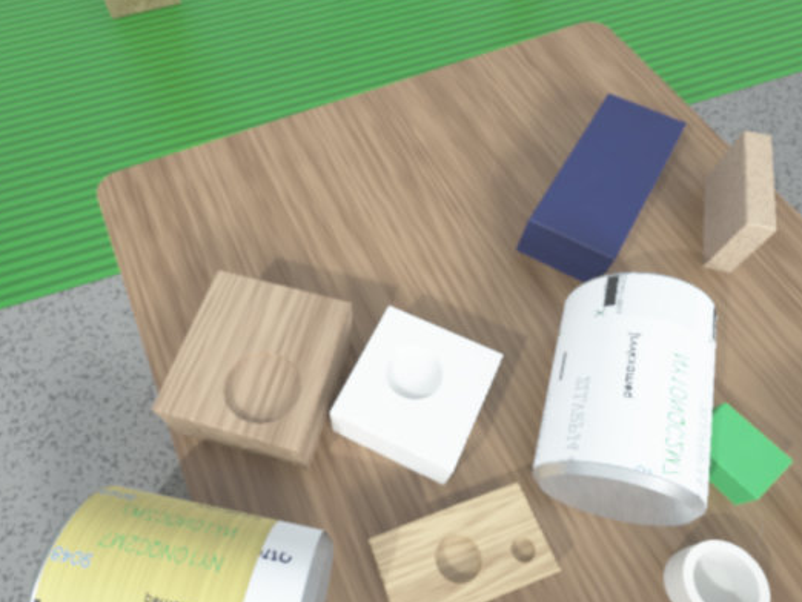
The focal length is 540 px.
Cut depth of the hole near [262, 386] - 0.5 cm
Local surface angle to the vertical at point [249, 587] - 78°
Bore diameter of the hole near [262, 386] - 4.0 cm
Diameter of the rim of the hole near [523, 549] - 1.2 cm
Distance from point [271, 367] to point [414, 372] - 7.7 cm
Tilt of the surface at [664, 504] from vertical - 0°
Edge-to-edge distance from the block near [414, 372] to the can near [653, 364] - 2.7 cm
